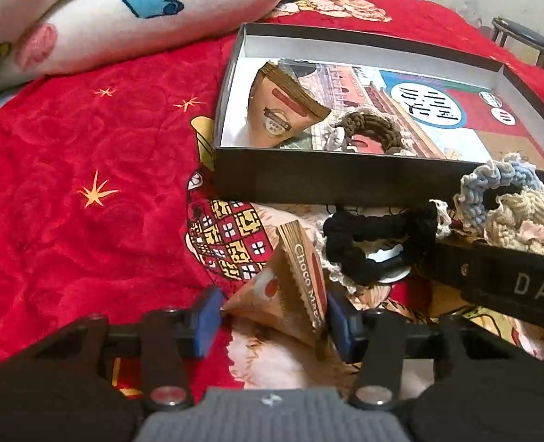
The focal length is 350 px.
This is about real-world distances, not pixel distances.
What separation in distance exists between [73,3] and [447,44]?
0.52 metres

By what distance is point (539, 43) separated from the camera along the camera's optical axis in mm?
885

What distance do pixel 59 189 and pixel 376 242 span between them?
0.18 metres

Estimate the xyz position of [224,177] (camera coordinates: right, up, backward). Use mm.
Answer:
(-27, 25, -196)

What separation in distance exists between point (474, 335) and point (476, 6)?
1725 millimetres

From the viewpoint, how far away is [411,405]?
5.7 centimetres

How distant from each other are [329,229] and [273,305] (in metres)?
0.05

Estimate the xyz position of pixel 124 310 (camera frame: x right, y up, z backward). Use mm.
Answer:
(-68, -42, -150)

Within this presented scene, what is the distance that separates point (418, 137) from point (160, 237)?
209 millimetres

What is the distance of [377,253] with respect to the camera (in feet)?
0.59

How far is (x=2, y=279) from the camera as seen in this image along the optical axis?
15.0cm

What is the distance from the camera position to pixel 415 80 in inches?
12.92

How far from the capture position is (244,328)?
0.517ft

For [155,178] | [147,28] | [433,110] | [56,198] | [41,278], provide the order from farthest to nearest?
[147,28] > [433,110] > [155,178] > [56,198] > [41,278]

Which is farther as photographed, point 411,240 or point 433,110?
point 433,110

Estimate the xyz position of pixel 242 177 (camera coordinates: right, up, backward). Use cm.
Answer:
(-1.6, 2.4, -19.6)

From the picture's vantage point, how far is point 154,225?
0.19 metres

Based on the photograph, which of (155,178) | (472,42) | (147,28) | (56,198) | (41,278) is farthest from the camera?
(472,42)

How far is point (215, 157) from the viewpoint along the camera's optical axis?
187 millimetres

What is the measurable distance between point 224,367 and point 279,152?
111mm

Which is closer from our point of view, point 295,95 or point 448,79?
point 295,95

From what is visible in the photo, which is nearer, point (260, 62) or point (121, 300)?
point (121, 300)

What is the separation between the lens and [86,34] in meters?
0.30
